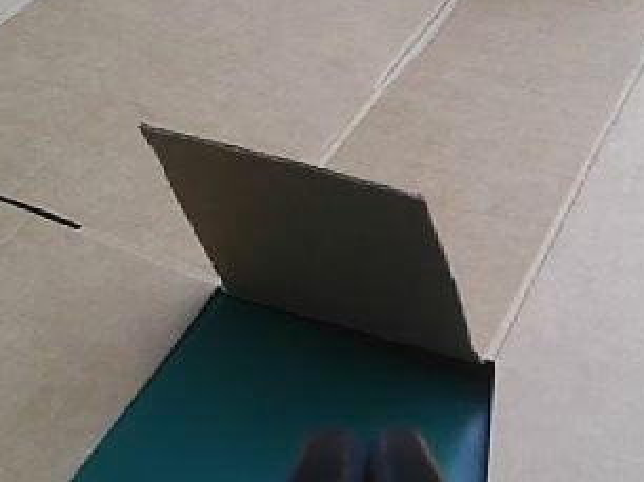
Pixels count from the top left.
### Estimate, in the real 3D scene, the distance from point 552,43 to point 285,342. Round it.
21 centimetres.

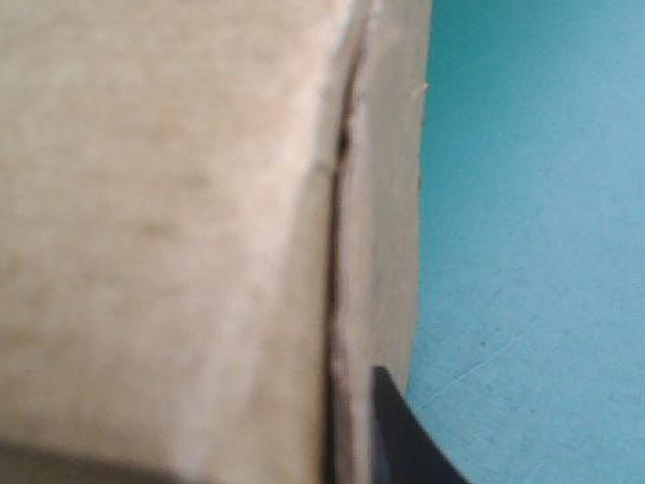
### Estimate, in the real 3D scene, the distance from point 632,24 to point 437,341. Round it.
21 centimetres.

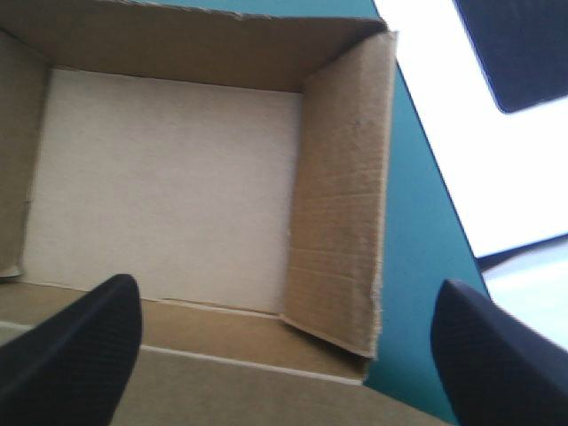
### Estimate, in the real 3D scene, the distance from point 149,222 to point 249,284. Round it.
9 centimetres.

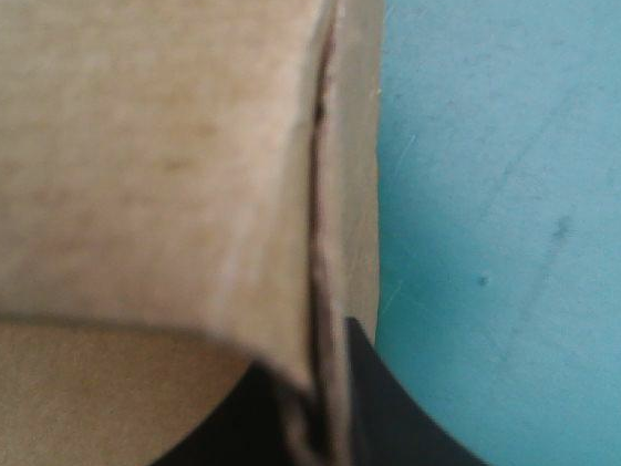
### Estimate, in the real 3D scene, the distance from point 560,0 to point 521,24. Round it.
2 centimetres.

